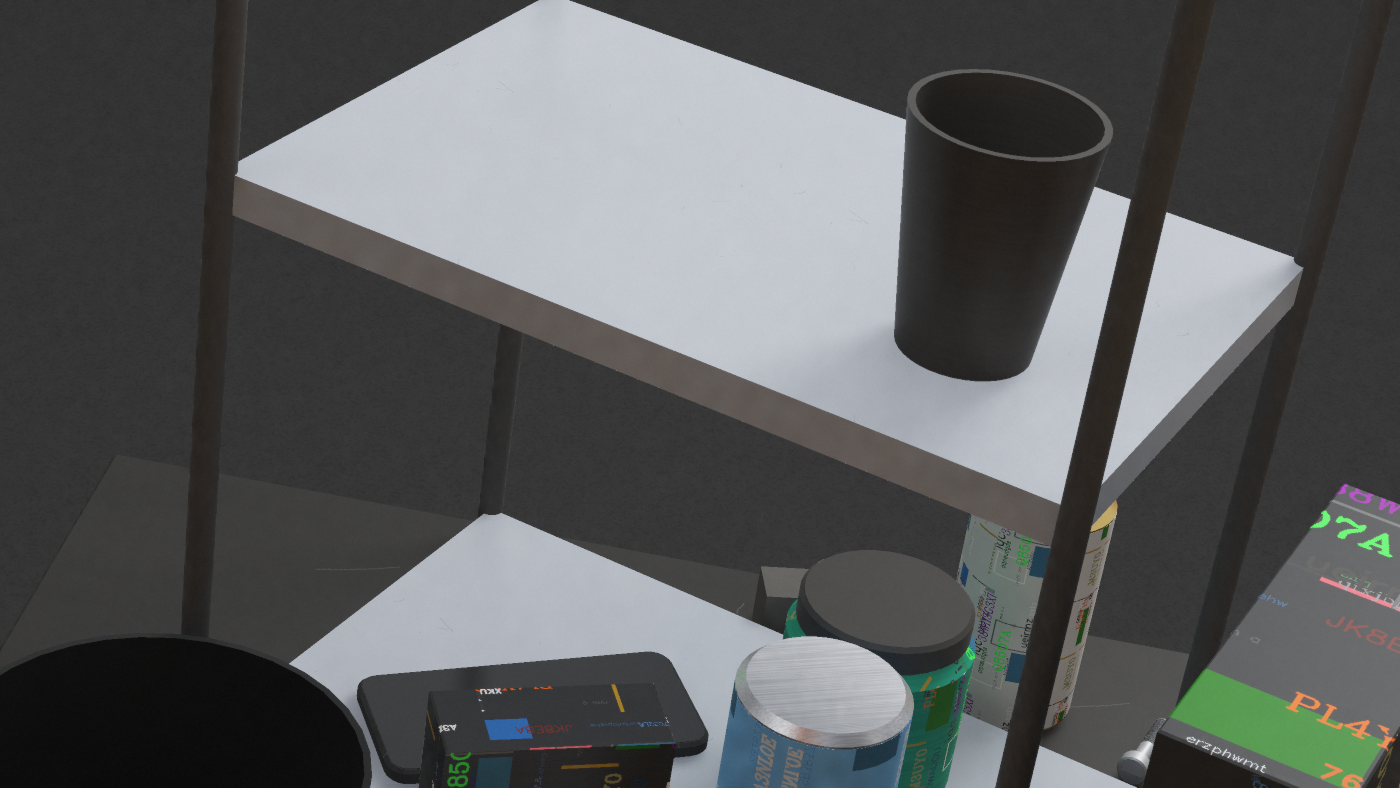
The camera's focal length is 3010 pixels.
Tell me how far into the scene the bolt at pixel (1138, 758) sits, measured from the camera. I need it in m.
1.40
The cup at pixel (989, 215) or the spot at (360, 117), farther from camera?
spot at (360, 117)
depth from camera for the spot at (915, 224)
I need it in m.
1.09
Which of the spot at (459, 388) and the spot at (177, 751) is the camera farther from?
spot at (459, 388)
